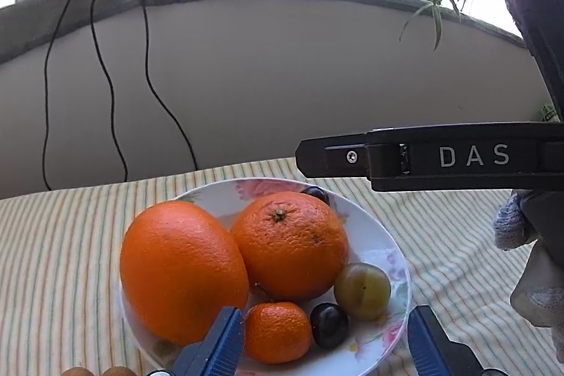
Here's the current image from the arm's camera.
Counting sideways only, which of the small mandarin at x=276, y=332 or the green plum sits farther from the left side of the frame?
A: the green plum
B: the small mandarin
-> A: the green plum
If someone looked at this image through the back of the sheet, on which side of the small mandarin at x=276, y=332 would they see the green plum, left or right?
A: right
B: left
-> B: left
For the floral plate at x=378, y=237 to come late in a sideways sweep across the picture, which side should the sweep start on, left or right?
A: left
B: right
-> A: left
